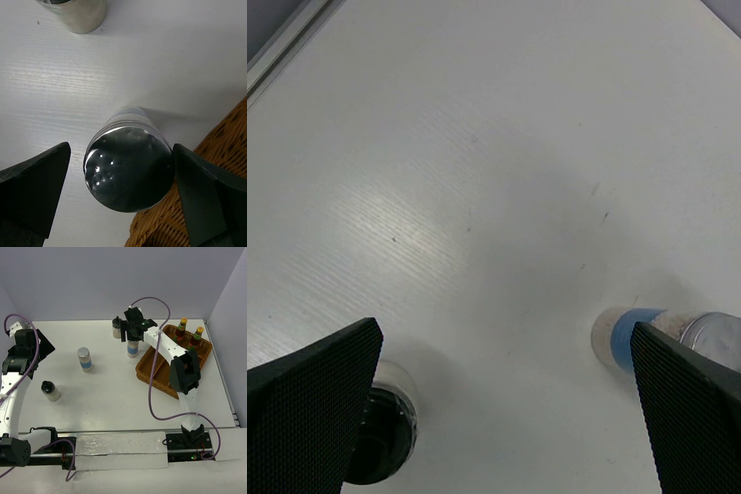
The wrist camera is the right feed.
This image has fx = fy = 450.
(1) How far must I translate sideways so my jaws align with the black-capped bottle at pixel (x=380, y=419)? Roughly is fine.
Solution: Left by 7 cm.
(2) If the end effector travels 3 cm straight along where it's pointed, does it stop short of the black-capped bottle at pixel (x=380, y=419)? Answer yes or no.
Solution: No.
